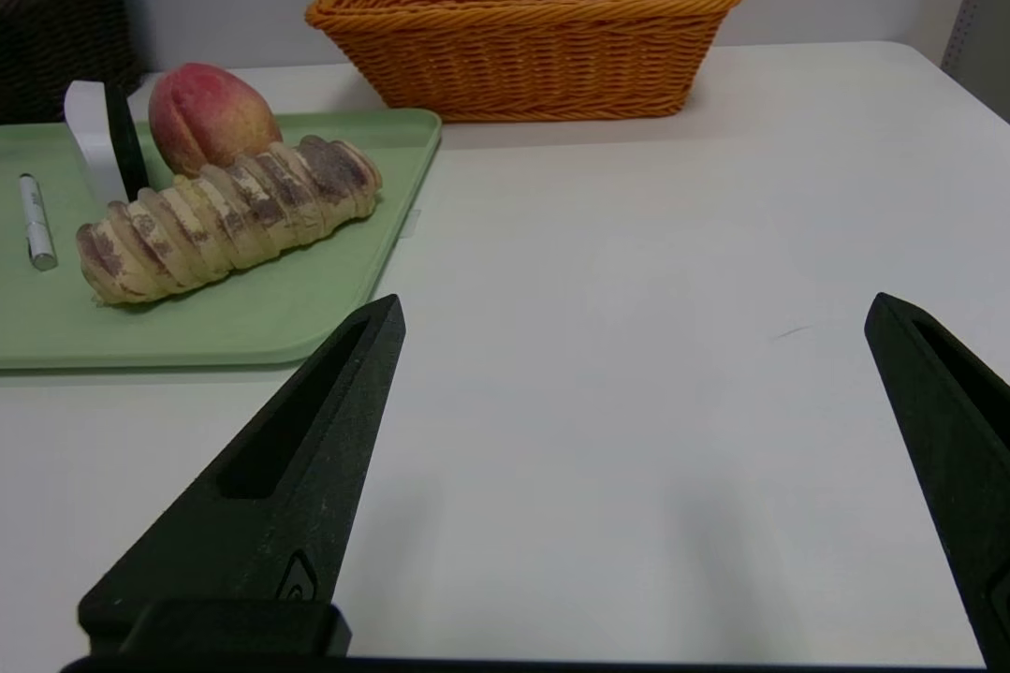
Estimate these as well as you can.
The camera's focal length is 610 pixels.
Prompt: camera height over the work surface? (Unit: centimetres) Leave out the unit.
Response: 18.4

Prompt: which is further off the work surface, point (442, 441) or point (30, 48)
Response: point (30, 48)

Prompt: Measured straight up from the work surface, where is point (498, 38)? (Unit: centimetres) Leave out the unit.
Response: 6.7

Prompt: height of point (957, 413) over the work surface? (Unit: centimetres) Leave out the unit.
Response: 11.5

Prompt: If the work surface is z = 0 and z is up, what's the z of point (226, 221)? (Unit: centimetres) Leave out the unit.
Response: 3.4

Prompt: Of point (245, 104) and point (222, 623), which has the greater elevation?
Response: point (222, 623)

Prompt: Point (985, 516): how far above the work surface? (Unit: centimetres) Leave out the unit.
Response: 11.0

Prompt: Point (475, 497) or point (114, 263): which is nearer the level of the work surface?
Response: point (475, 497)

